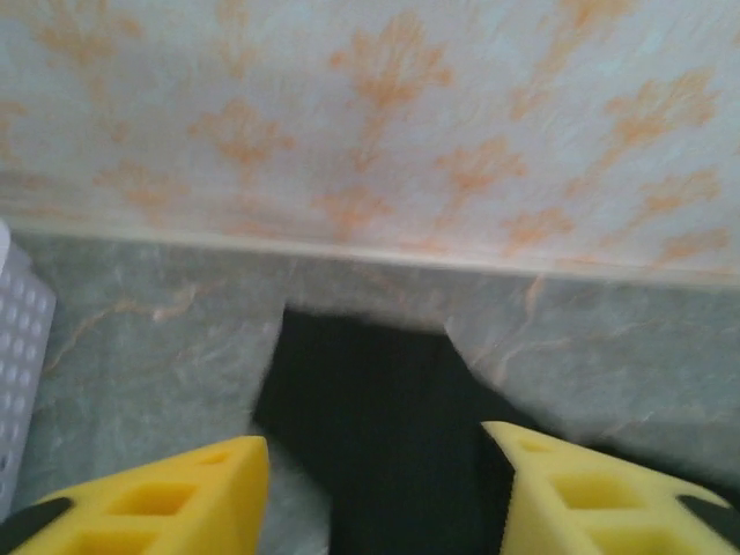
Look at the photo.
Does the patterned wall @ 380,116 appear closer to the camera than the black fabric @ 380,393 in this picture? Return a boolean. True
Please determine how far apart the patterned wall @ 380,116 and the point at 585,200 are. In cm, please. The distance is about 16.4 cm.
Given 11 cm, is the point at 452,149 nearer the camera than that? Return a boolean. False
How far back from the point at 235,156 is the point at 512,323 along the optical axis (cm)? 8.3 cm behind.
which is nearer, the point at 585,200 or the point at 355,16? I'd say the point at 355,16.
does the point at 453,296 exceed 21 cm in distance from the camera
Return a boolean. True
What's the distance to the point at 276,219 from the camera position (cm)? About 33.3 cm from the camera.
